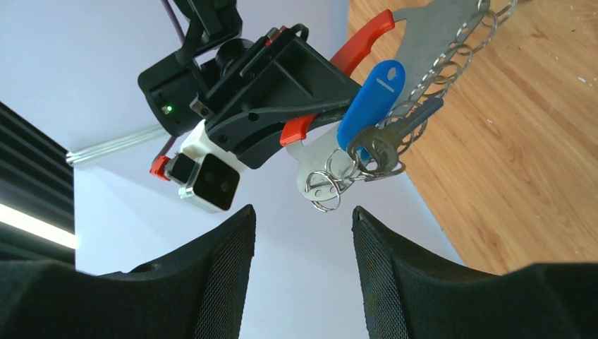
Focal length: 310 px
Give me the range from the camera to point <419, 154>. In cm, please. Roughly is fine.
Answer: approximately 74 cm
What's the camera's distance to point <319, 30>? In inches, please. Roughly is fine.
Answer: approximately 36 in
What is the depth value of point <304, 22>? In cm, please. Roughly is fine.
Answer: approximately 88 cm
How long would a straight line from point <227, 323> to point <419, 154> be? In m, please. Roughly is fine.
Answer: approximately 0.72 m
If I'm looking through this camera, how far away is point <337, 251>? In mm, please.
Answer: approximately 791 mm
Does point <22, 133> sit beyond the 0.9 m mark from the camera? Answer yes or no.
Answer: yes
